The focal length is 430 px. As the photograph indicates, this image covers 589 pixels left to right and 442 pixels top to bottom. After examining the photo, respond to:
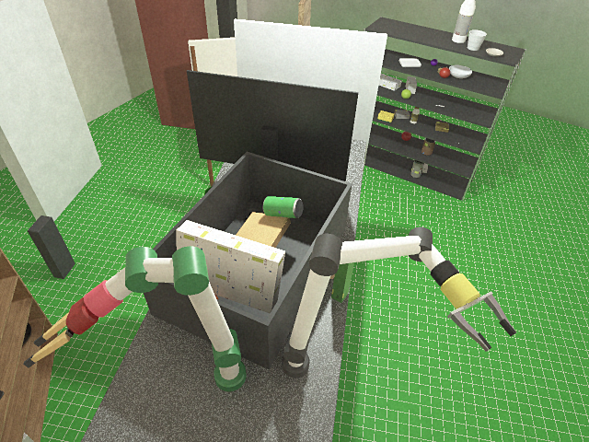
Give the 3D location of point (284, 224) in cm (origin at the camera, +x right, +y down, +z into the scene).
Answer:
(-3.2, 1.1, 140.8)

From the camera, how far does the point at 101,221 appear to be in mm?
2673

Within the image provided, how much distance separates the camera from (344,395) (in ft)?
6.315

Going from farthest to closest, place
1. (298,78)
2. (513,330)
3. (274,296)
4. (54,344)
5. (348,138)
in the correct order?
(298,78) → (348,138) → (274,296) → (513,330) → (54,344)

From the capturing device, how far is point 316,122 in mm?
1488

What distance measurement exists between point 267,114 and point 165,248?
1.981 feet

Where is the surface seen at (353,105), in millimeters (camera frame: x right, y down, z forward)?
(197, -383, 1412)

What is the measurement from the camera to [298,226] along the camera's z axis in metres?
1.570

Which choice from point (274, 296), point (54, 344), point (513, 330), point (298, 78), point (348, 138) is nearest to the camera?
point (54, 344)

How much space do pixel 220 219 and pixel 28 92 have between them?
5.200 ft

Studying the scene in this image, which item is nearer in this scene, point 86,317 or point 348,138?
point 86,317

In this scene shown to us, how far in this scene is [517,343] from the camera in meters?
2.138

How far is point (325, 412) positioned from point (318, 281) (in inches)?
16.98

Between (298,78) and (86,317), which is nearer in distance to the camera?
(86,317)

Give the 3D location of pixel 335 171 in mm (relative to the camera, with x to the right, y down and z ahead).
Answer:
(155, -186, 1613)

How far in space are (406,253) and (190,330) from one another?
65.4 cm

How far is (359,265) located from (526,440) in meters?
1.125

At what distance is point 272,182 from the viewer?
1552 mm

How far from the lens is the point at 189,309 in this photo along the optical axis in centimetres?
114.8

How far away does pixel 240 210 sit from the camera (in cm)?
161.1

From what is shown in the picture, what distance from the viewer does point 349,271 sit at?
1246 mm

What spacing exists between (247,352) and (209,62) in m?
2.126
